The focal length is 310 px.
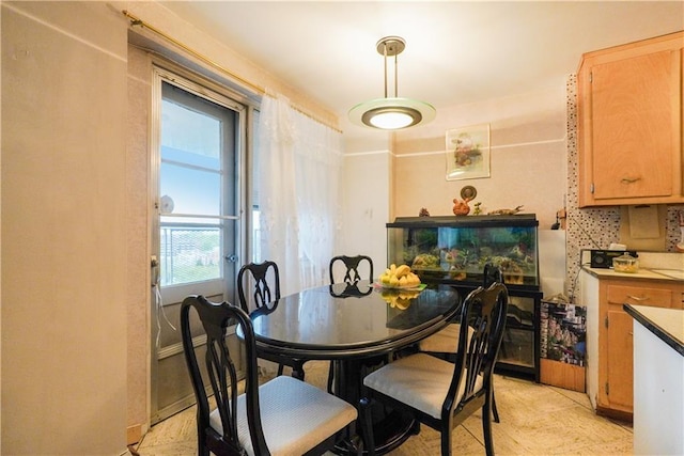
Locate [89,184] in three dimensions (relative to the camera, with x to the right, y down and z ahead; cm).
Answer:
(-122, -21, 150)

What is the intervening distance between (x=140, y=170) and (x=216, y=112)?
0.85m

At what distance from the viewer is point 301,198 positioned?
2943 millimetres

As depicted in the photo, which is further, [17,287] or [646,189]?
[646,189]

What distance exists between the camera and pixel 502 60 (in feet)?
7.95

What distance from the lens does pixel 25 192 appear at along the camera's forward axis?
4.28ft

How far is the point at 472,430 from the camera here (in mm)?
1888

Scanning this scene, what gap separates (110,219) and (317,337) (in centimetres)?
123

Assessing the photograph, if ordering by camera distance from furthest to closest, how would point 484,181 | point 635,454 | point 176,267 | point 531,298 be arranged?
point 484,181 → point 531,298 → point 176,267 → point 635,454

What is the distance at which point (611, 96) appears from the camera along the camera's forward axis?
2201 mm

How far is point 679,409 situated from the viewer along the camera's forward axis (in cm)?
87

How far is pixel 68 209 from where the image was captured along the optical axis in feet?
4.69

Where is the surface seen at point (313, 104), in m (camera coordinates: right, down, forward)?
(-0.29, -1.28, 3.20)

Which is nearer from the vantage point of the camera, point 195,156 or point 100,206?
point 100,206

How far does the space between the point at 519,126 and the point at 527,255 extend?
1304 millimetres

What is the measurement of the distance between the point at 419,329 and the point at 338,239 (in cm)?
214

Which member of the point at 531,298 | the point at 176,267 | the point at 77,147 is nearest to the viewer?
the point at 77,147

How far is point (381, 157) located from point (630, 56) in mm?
2116

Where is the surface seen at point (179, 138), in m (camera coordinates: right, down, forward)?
(-1.14, -0.63, 2.17)

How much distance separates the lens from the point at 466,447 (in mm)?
1737

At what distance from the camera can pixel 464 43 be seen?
218 cm

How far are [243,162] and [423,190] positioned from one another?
6.56 ft
